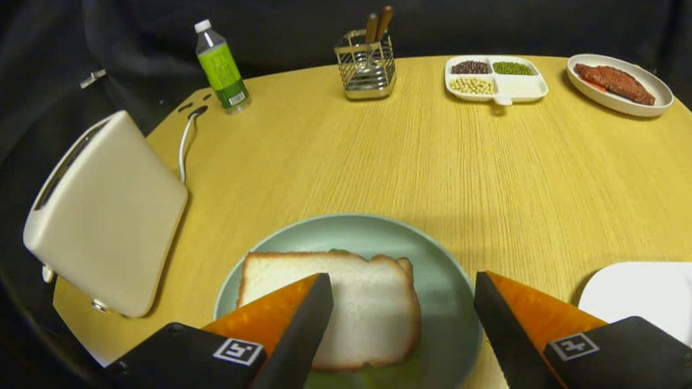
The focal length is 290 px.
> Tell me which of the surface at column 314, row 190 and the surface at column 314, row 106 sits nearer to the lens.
The surface at column 314, row 190
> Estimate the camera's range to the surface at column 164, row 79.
73.0 centimetres
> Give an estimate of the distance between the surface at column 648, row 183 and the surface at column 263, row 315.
36.8 centimetres
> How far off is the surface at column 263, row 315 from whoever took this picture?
11.4 centimetres
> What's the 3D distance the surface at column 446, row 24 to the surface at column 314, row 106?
33.7 centimetres
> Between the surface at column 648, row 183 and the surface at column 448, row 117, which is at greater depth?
The surface at column 448, row 117
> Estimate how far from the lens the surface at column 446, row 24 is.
47.4 centimetres
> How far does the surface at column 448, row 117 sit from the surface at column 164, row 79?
86.3 centimetres
